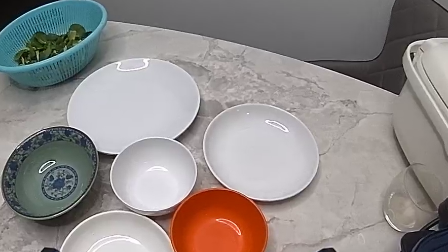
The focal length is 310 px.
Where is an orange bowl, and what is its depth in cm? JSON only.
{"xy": [219, 233], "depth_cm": 38.2}
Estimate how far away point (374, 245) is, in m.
0.370
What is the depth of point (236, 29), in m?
1.028
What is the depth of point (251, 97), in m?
0.526
